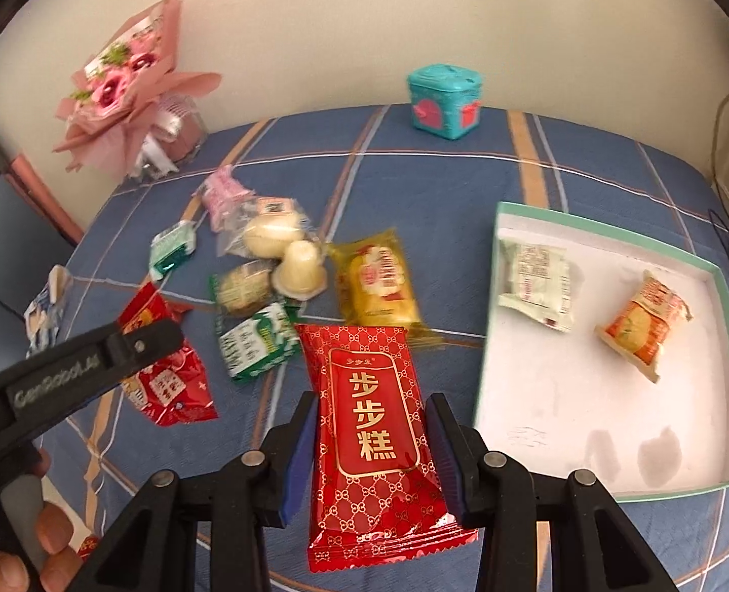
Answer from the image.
[request] what depth is point [470, 345] at
Use cm. No need to be exact. Answer in a sentence.
[reply] Point [470, 345] sits 22 cm from the camera.
[request] Distance of point [337, 134] from the lens? Use cm. No need to be exact. Answer in a sentence.
[reply] The distance from the camera to point [337, 134] is 40 cm.
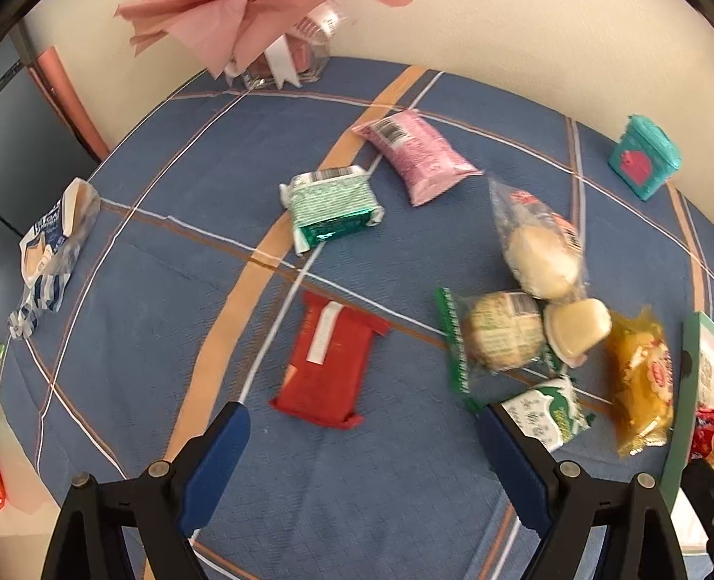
[request] what depth is point [503, 260] at
Use cm. No need to be exact. Answer in a sentence.
[reply] Point [503, 260] sits 21 cm from the camera.
[request] Distance of point [212, 115] from the lens? Use cm. No need to be exact. Answer in a sentence.
[reply] The distance from the camera to point [212, 115] is 33 cm.
